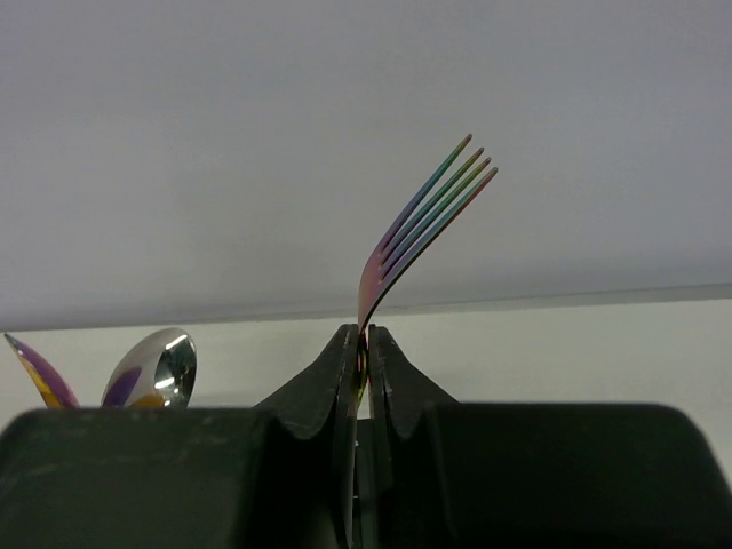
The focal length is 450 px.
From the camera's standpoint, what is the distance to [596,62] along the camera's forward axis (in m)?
0.258

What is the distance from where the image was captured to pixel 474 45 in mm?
248

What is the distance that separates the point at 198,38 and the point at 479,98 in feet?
0.539

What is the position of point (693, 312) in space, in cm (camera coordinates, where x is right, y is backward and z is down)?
(30.3, -40.7, 3.7)

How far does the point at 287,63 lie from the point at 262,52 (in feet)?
0.048

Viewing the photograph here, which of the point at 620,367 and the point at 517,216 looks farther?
the point at 620,367

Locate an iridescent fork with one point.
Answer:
(424, 223)

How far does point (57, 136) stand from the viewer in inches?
11.06

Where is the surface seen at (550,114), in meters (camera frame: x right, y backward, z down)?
(0.120, -0.284, -0.100)

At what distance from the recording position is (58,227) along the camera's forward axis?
0.339m

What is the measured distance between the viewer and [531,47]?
25.0 cm

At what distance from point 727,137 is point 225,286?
0.397m

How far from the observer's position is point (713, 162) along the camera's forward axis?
1.038 ft

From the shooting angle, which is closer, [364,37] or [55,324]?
[364,37]

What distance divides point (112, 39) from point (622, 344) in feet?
1.422

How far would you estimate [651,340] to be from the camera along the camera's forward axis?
391 mm

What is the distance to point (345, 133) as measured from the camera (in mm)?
289

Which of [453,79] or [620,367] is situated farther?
[620,367]
